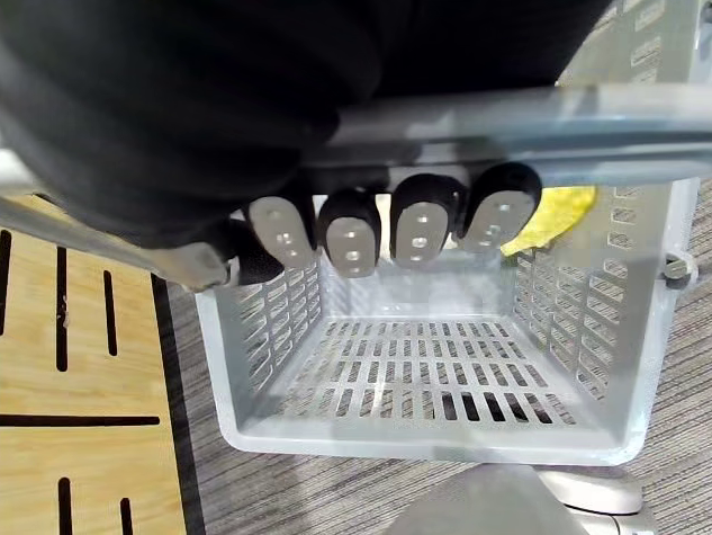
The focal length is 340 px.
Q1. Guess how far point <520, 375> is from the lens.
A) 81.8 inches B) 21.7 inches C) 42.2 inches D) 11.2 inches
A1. D

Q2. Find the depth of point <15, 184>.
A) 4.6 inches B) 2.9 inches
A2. B

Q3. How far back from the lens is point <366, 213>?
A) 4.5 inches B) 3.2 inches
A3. B

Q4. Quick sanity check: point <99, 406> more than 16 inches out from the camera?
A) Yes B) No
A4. A

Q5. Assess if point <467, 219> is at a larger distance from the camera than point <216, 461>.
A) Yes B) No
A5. B

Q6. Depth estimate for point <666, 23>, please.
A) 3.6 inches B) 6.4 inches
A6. B

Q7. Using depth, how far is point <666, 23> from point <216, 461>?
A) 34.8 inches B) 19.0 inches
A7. A

